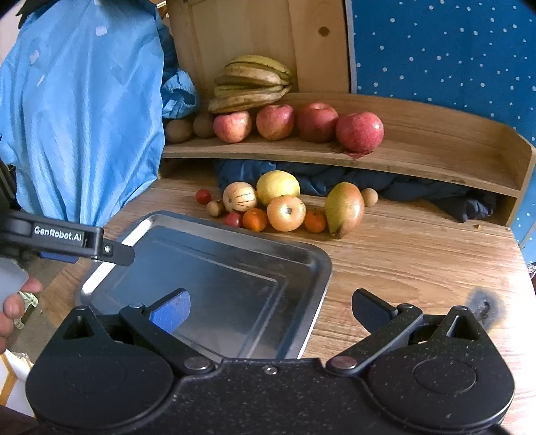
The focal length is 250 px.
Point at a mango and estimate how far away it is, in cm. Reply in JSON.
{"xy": [343, 208], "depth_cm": 29.1}
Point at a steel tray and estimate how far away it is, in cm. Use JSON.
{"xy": [312, 268], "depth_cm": 27.8}
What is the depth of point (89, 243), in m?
0.147
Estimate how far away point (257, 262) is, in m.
0.297
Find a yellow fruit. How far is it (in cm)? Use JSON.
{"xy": [277, 186], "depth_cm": 33.5}
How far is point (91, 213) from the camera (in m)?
0.373
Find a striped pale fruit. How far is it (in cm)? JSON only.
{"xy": [239, 197], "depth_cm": 33.8}
